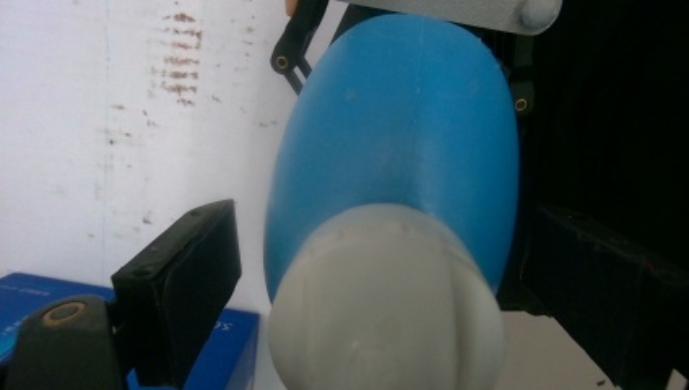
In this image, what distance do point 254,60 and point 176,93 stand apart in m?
0.073

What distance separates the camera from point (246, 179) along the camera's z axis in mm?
314

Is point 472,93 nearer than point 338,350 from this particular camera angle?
No

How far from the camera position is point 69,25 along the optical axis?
289 mm

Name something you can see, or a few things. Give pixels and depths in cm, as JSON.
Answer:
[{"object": "whitish cap", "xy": [382, 299], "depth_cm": 6.5}]

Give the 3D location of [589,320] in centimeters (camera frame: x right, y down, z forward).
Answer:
(5.3, 2.7, 7.6)

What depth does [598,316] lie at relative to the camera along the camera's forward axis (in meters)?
0.074

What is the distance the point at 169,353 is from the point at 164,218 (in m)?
0.288

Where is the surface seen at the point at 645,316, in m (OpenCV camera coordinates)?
(0.055, 0.022, 0.064)

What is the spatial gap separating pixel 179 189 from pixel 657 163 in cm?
41.5

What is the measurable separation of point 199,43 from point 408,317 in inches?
11.78

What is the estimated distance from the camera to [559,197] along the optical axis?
1.119 ft

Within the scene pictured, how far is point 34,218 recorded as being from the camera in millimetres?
329

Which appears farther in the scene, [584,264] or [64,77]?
[64,77]

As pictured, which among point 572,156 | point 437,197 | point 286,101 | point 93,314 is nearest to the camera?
point 93,314

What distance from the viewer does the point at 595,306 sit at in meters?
0.074

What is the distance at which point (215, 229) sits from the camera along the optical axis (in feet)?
0.287

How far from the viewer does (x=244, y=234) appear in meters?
0.327
